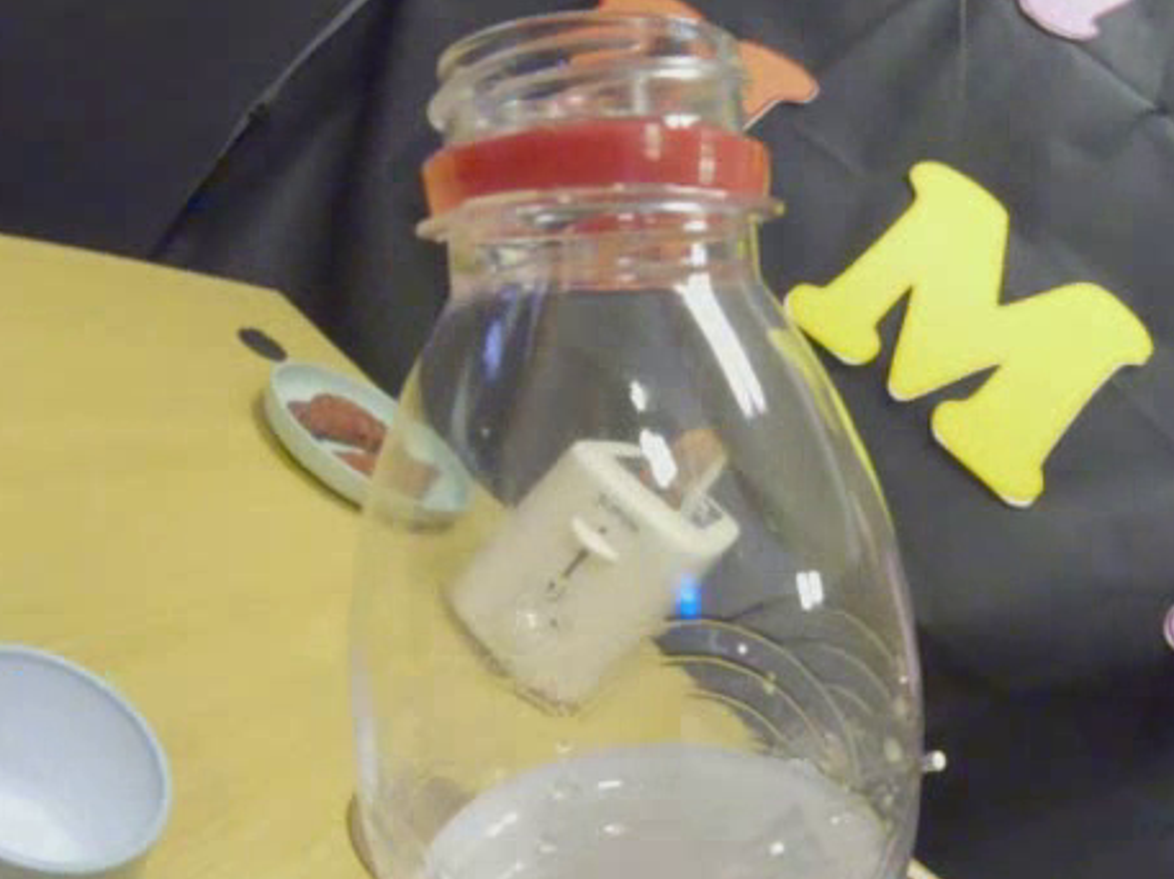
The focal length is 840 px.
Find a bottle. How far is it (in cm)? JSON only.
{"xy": [633, 618], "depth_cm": 7.4}
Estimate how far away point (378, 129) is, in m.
0.881
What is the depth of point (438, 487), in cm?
7.8
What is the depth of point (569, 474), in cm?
7.3
